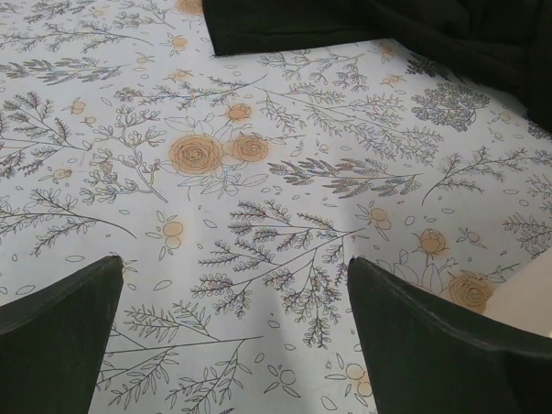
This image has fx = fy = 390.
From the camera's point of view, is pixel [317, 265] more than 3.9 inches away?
yes
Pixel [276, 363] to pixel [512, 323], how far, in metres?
about 0.137 metres
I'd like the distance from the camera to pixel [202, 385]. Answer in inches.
about 7.9 inches
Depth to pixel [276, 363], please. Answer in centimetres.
about 21.1 centimetres
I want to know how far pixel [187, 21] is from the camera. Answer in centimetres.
about 38.0 centimetres
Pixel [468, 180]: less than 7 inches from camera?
no
